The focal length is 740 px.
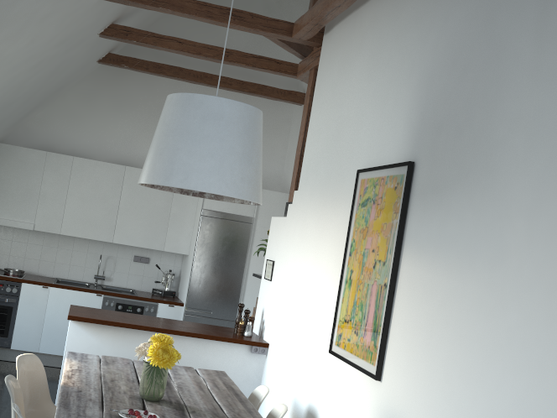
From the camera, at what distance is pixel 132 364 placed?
5009 millimetres

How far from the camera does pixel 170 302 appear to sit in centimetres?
838

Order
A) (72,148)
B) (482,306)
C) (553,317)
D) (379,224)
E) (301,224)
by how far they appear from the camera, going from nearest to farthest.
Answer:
(553,317) < (482,306) < (379,224) < (301,224) < (72,148)

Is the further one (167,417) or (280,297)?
(280,297)

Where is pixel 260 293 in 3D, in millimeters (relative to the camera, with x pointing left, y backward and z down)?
(169, -6876, 780)

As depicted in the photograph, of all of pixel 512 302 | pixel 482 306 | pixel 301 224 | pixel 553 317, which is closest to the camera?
pixel 553 317

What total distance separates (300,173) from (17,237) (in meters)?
4.00

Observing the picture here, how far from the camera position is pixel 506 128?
3.20m

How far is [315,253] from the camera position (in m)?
5.46

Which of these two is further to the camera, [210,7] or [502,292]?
[210,7]

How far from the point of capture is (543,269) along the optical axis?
2.77m

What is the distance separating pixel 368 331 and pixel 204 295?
4.48 metres

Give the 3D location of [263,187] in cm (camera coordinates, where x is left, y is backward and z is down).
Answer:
(19, -942, -27)

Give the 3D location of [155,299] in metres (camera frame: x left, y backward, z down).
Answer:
(1.39, -8.34, 1.02)

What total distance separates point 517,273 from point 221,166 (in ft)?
5.18

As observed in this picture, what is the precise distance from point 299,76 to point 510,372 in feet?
14.9

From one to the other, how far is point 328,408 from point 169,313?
4030 mm

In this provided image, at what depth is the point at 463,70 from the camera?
3685 millimetres

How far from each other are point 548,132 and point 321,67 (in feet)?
11.3

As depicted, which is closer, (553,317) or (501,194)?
(553,317)

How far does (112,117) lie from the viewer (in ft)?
29.4

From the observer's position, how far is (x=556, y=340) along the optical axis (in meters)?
2.63

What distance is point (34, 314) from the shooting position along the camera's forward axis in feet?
26.3
